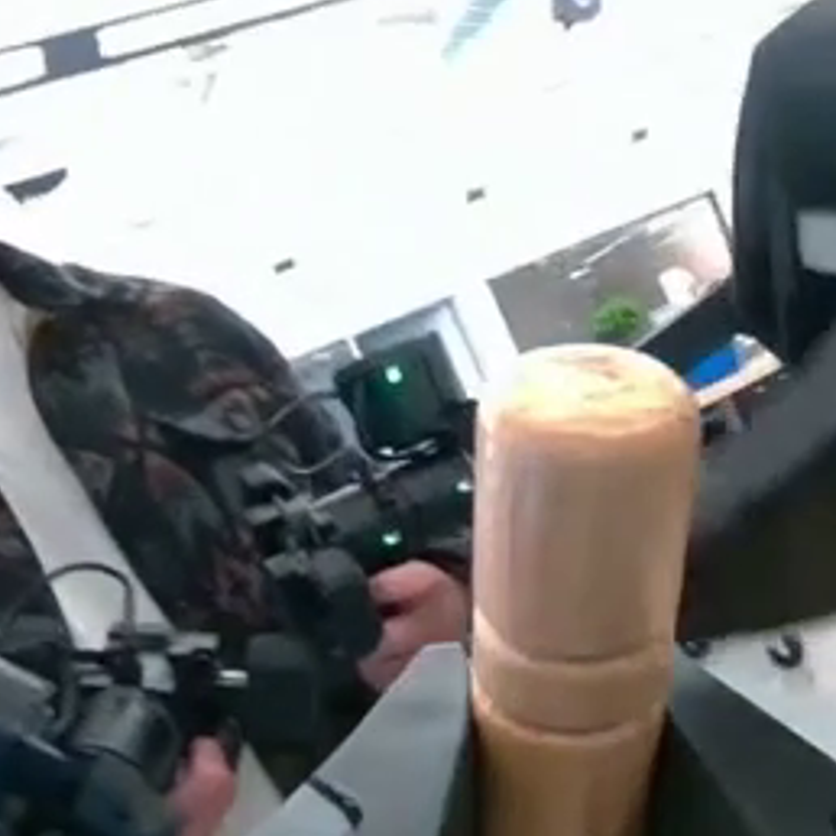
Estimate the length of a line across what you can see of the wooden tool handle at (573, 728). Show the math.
True span ≈ 1.5 cm
Opposite edges: (476, 720), (660, 736)
Span in the image = √((660 − 476)² + (736 − 720)²) = 185 px
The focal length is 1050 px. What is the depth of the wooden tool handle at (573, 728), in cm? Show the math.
Distance = focal length × true span ÷ span in the image = 1050 × 1.5 ÷ 185 = 8.5 cm
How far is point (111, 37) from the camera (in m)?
2.689
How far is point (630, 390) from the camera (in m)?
0.075
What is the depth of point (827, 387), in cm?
9.7
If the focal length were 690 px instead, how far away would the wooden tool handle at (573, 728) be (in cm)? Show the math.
Distance = focal length × true span ÷ span in the image = 690 × 1.5 ÷ 185 = 5.6 cm
